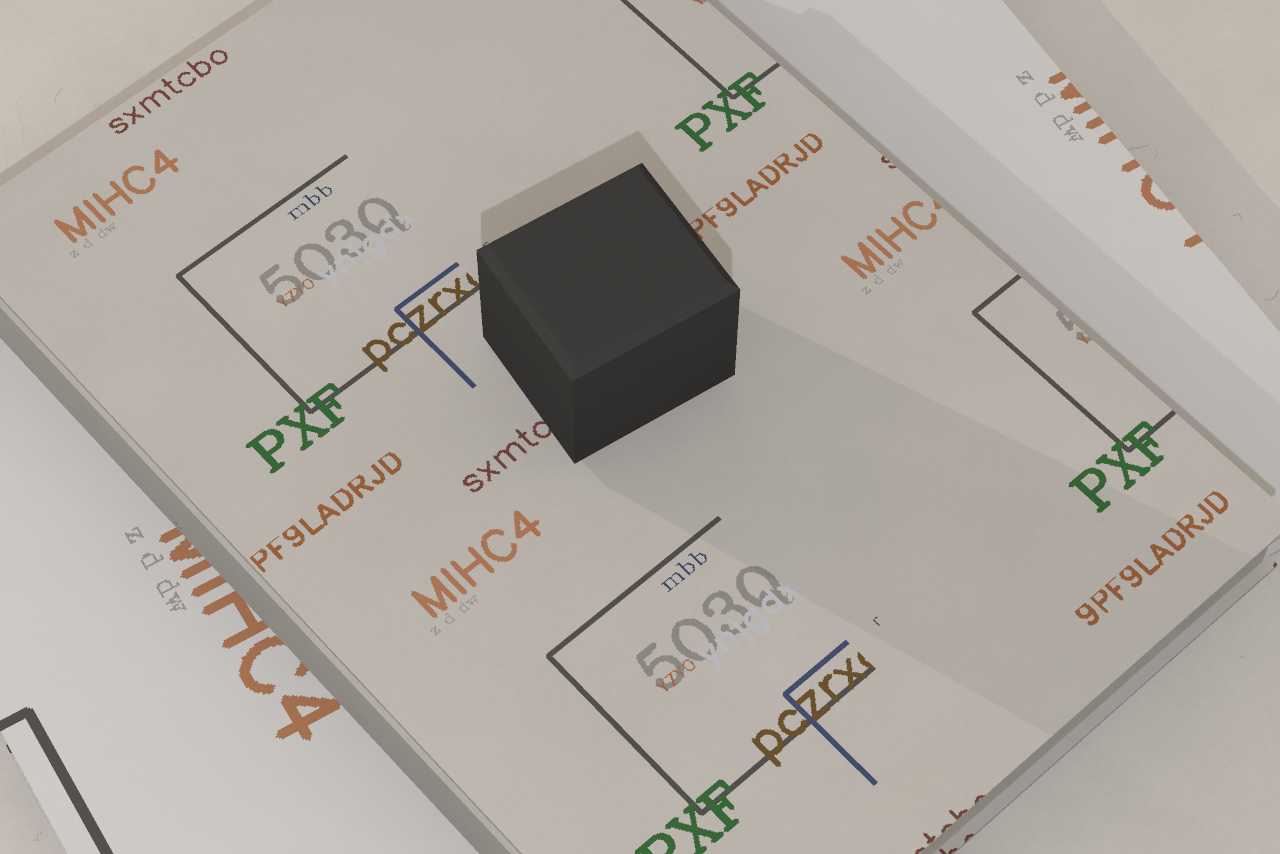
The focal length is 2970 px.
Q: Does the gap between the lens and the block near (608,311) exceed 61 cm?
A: no
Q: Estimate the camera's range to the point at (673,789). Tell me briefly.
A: About 44 cm.
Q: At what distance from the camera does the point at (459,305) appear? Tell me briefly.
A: Maybe 48 cm.
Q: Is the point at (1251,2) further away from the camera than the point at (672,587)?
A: yes
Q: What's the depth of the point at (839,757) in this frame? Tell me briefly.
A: The depth is 45 cm.
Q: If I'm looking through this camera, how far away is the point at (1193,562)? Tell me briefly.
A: I'd say 46 cm.
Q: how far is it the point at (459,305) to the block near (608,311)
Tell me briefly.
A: Best guess: 4 cm.
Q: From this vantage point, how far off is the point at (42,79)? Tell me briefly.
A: 54 cm or so.
